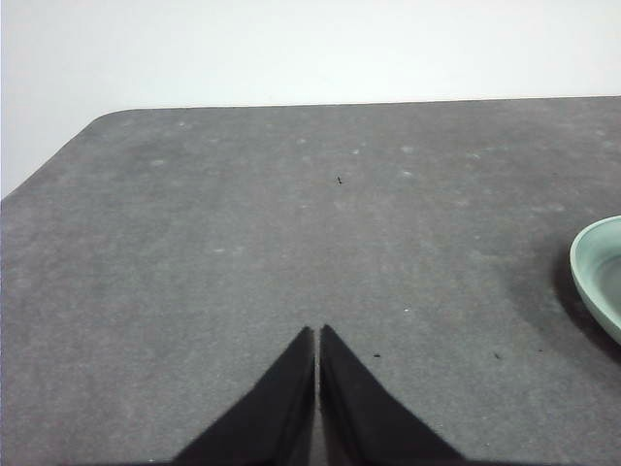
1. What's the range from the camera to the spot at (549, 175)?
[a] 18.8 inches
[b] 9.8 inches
[a]
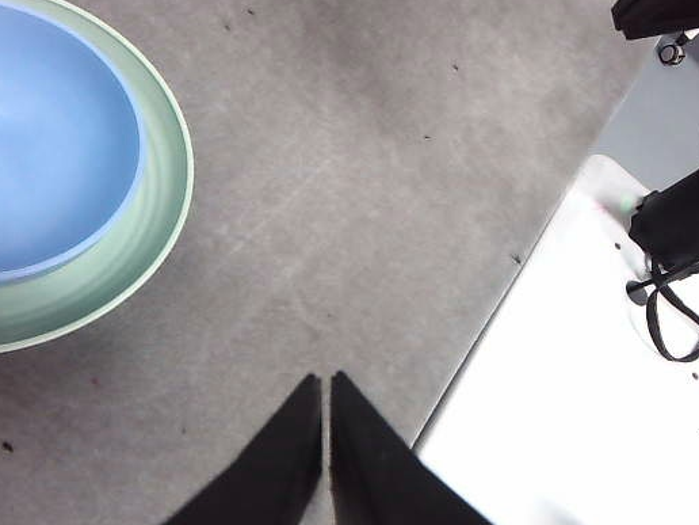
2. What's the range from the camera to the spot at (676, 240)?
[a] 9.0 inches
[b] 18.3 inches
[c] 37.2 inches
[b]
